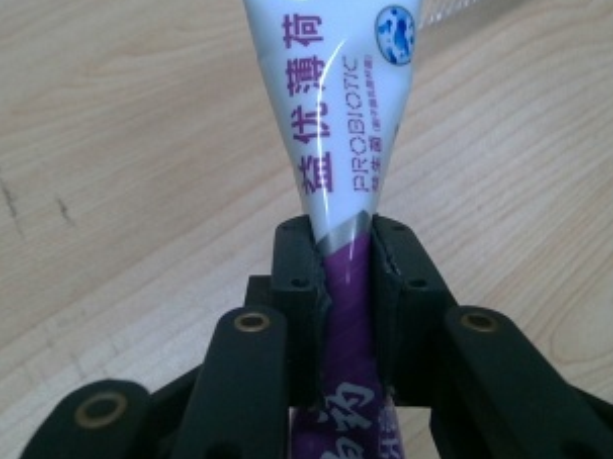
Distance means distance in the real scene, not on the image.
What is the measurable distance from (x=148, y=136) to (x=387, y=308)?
168mm

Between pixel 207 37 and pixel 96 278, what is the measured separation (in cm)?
13.5

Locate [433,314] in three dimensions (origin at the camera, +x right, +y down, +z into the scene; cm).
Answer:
(2.2, 1.5, 7.6)

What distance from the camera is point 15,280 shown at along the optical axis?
0.185 meters

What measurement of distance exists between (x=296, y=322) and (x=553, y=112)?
0.200 m

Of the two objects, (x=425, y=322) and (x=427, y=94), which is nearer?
(x=425, y=322)

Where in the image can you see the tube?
(351, 138)

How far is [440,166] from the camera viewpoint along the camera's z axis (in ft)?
0.675

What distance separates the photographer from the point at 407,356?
0.258 ft

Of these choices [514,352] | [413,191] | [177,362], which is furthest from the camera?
[413,191]

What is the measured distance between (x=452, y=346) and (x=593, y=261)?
0.525 ft

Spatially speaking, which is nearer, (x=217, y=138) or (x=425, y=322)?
(x=425, y=322)

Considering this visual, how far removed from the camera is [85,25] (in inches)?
9.09

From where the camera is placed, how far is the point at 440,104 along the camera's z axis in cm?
21.7

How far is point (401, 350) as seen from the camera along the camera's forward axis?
0.257ft

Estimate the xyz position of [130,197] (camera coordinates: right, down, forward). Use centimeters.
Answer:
(-8.1, -1.5, 19.8)

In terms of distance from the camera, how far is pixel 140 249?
19.0 cm

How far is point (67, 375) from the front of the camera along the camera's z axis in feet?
0.567
